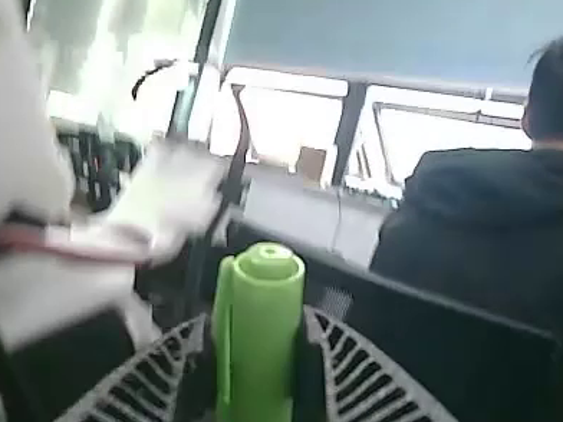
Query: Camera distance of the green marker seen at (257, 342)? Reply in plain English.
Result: It's about 0.12 m away.
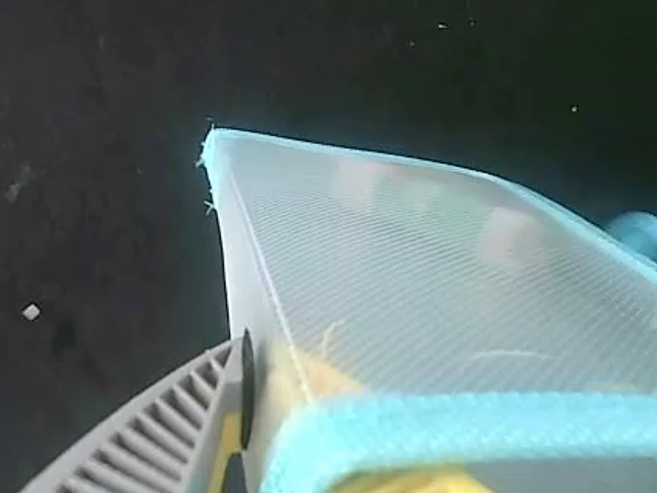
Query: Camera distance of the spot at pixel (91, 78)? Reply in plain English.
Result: It's about 0.38 m away.
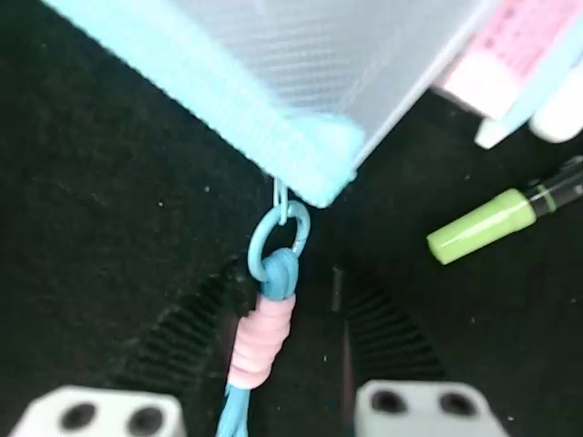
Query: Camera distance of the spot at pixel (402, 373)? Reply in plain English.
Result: It's about 0.09 m away.
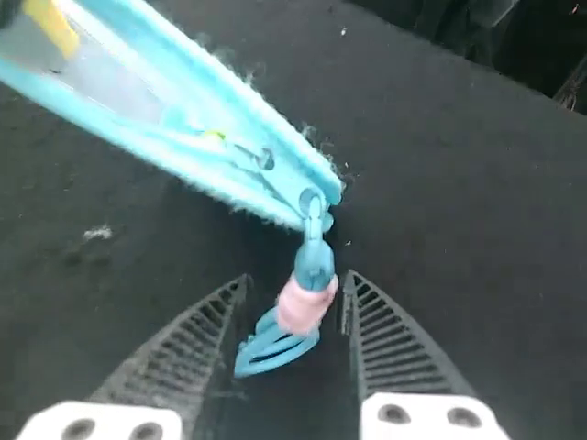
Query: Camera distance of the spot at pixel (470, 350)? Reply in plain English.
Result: It's about 0.24 m away.
